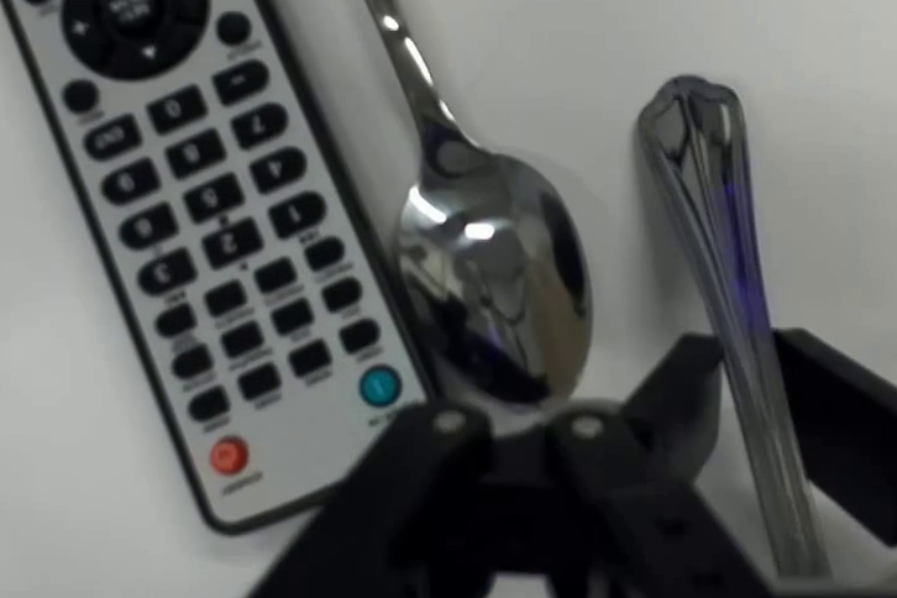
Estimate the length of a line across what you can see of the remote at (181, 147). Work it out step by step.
Real size: about 4.8 cm
Edge pixels: (75, 189), (311, 96)
Size in pixels = sqrt((311 - 75)^2 + (189 - 96)^2) = 254 px
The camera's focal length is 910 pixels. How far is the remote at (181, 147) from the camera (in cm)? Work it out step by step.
Depth = focal length * real size / size in pixels = 910 * 4.8 / 254 = 17.2 cm
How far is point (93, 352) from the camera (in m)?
0.192
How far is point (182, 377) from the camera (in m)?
0.170
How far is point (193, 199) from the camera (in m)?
0.173
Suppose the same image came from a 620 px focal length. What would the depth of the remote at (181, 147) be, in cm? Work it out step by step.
Depth = focal length * real size / size in pixels = 620 * 4.8 / 254 = 11.7 cm
